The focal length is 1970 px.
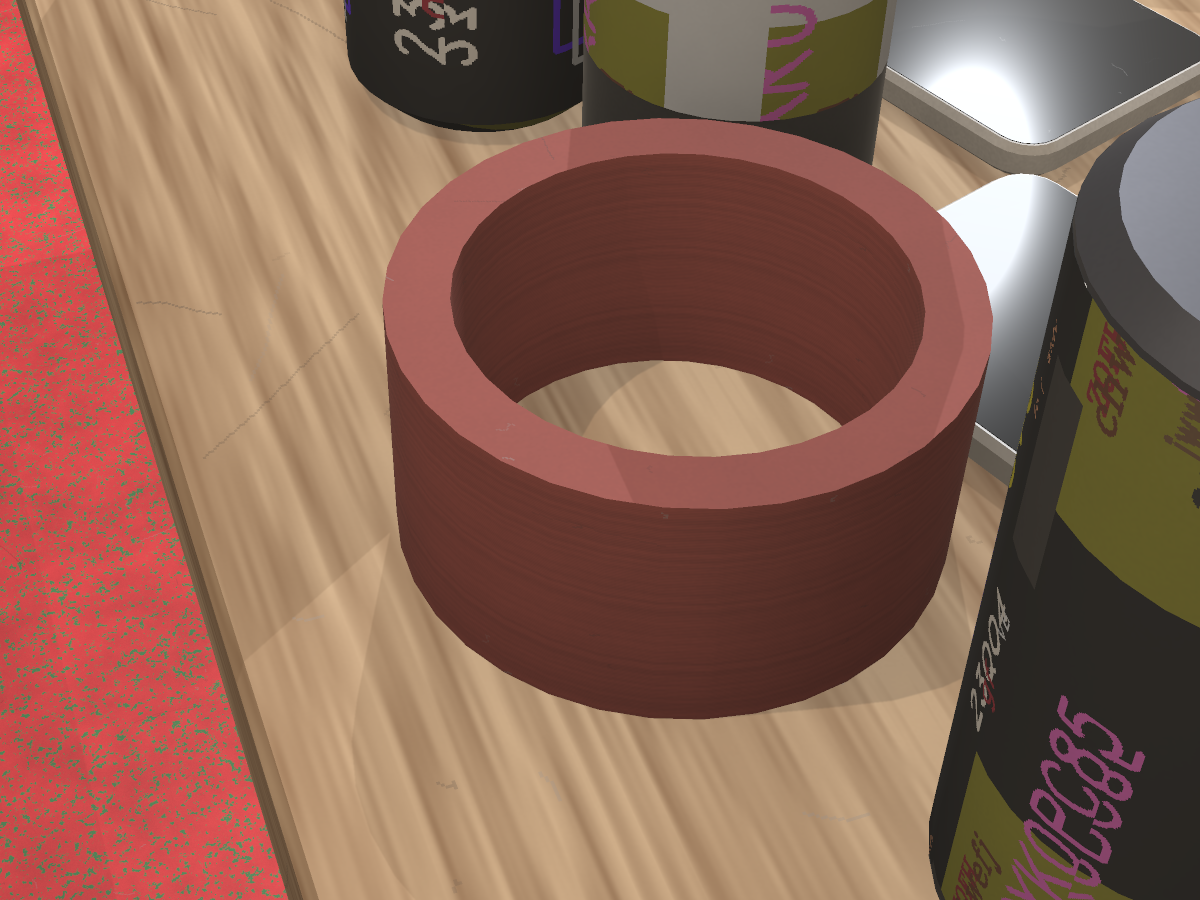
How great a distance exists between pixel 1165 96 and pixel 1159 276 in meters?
0.25

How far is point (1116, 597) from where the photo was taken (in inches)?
8.62

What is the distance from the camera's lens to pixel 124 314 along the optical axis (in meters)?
0.38

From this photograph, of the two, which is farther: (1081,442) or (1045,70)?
(1045,70)

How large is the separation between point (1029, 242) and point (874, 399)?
65mm

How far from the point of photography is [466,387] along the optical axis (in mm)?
297

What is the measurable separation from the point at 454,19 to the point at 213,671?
106.7 centimetres

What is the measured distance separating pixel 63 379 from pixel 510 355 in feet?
4.41

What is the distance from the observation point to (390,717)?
12.30 inches

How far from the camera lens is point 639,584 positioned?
29.2 cm

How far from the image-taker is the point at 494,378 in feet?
1.16

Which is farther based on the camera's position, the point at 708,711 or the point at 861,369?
the point at 861,369

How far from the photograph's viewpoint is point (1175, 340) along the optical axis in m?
0.20

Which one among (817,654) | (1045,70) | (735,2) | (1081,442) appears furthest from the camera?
(1045,70)

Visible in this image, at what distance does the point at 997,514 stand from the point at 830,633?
0.06 m

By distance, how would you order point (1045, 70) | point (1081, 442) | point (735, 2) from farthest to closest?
1. point (1045, 70)
2. point (735, 2)
3. point (1081, 442)

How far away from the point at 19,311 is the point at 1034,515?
1.57 metres

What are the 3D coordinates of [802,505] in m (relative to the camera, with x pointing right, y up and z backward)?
(0.029, -0.008, -0.283)

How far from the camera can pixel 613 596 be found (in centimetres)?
29.5

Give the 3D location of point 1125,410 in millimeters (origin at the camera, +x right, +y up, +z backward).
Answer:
(55, 4, -206)

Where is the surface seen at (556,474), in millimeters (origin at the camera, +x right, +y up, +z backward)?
(-6, -4, -284)

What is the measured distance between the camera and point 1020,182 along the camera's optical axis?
1.333 ft
